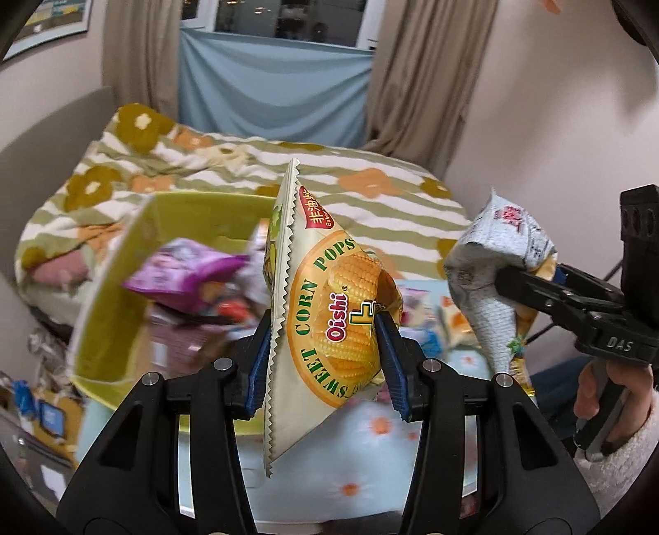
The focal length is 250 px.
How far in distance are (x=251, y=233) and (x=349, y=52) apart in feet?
4.471

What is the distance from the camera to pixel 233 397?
0.064 metres

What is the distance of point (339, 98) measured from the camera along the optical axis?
1347 mm

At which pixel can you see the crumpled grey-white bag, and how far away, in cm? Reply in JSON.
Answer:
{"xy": [486, 264], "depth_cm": 13.7}

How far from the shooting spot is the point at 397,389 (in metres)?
0.075

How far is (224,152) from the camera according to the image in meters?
0.985

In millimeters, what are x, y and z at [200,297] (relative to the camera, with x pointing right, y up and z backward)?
(-140, -50, -252)

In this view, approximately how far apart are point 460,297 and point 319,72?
1525 mm

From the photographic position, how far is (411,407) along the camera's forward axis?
0.062 meters

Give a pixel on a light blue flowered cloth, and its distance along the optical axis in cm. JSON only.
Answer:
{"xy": [363, 453], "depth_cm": 24.6}

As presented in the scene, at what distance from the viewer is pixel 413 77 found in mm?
1031

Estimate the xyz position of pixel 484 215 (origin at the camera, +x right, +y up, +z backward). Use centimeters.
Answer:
(10.3, 2.4, -14.2)

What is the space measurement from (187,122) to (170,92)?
0.962 ft

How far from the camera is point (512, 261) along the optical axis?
0.413ft

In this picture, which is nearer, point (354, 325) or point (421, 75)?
point (354, 325)

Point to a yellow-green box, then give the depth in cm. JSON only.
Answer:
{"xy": [120, 264], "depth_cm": 24.5}

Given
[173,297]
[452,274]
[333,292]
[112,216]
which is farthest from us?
[112,216]

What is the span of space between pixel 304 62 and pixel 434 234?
1.195m

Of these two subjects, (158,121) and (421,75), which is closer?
(158,121)

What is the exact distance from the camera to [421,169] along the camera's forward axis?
1.364m
